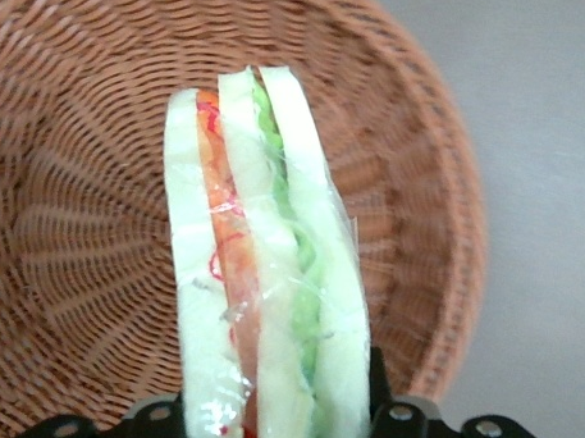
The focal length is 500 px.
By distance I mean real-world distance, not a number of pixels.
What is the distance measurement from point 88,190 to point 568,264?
11.03 inches

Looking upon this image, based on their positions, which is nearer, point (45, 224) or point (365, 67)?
point (365, 67)

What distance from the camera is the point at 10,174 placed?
291mm

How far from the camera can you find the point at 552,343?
0.940ft

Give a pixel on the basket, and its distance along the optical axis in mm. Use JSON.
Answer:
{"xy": [62, 205], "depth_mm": 292}

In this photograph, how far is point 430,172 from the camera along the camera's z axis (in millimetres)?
234

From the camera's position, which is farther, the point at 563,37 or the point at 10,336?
the point at 10,336

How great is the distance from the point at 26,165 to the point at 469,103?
0.26 metres

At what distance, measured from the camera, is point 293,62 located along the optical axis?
0.27 meters

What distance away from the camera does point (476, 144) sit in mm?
277

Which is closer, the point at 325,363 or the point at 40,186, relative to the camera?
the point at 325,363

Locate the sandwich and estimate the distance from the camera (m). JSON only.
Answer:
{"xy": [266, 320], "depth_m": 0.127}

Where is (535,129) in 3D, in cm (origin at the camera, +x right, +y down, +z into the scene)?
(13.9, -5.1, 27.2)

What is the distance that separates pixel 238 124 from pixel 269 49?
120 millimetres

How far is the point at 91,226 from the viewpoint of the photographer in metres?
0.29

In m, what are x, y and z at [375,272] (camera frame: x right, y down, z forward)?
(0.047, 0.030, 0.276)

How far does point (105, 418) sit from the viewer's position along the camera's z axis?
291mm

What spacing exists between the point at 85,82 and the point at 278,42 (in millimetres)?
110

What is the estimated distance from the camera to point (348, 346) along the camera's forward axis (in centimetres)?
12.6
